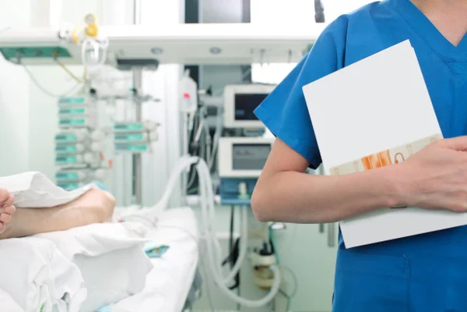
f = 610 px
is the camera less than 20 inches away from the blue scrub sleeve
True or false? false
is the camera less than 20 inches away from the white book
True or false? false
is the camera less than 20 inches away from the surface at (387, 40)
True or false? false
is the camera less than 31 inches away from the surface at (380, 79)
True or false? false
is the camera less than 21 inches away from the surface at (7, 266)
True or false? false
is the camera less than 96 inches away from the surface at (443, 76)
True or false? true
